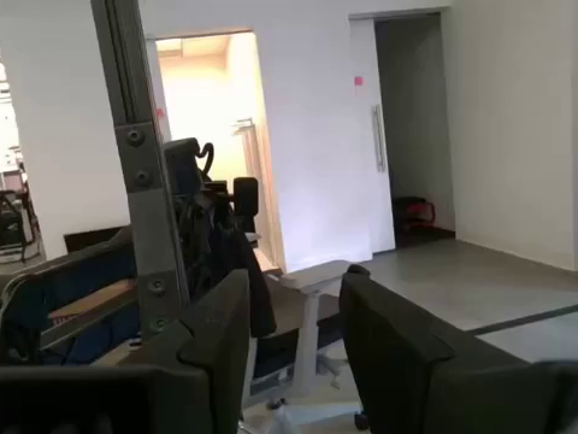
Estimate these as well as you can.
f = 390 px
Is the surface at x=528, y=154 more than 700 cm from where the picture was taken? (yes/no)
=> No.
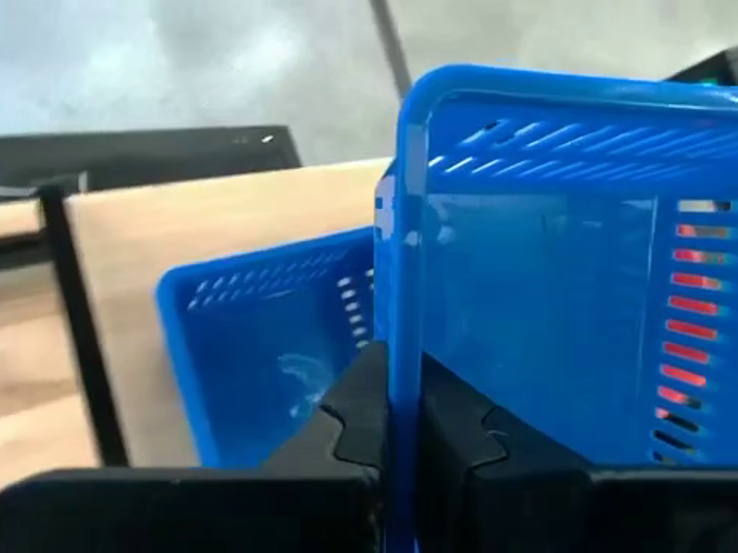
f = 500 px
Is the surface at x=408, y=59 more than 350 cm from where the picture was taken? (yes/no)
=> No.
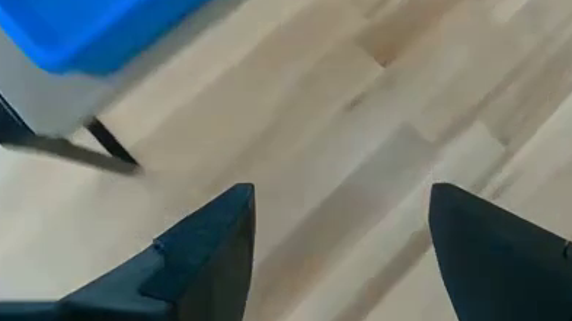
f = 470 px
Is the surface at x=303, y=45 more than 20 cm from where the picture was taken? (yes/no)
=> Yes.
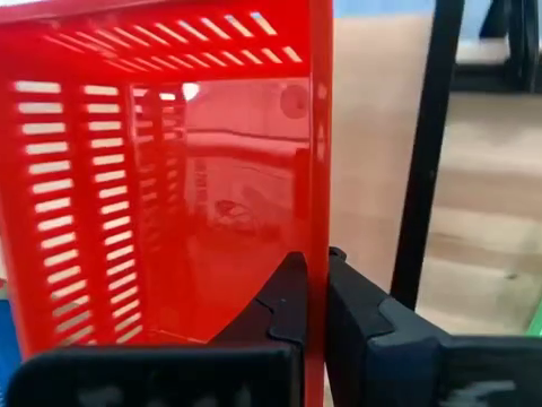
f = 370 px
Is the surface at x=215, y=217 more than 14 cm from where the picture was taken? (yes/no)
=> Yes.
